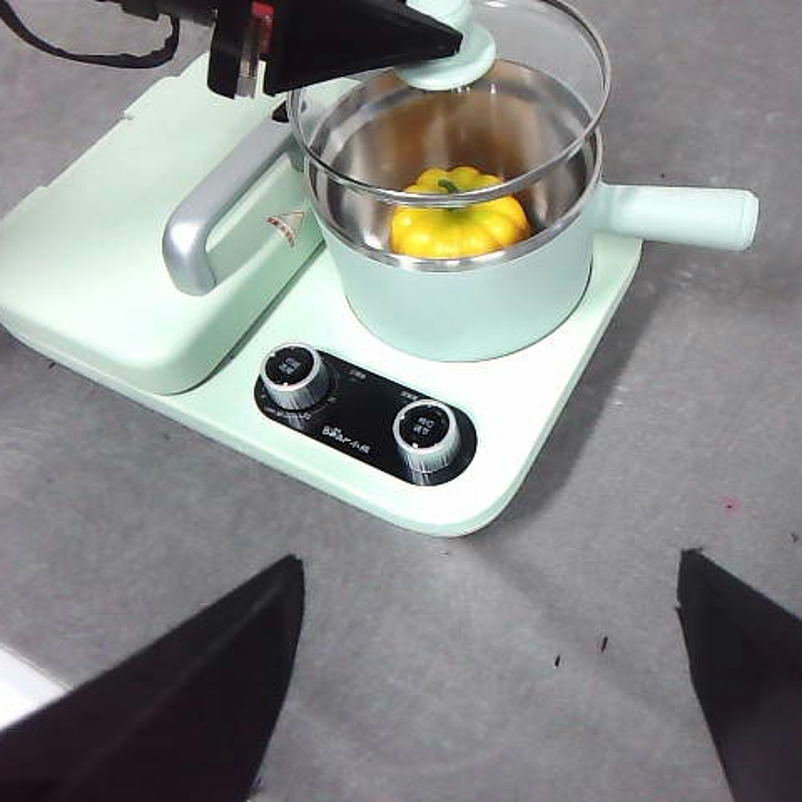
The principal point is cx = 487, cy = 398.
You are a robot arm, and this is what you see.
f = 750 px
**Question:** Give the 3D coordinates of the stubby mint-green handle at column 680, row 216 relative to the camera origin, in centimeters, with the axis convention x right, y down, z forward.
**Answer:** (10.1, -9.6, 39.7)

**Question:** Estimate the position of the lid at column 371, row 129 with respect to the gripper's fingertips: three numbers x, y, z in centimeters, camera axes x right, y down, z forward.
**Answer:** (-6.6, -18.1, 30.3)

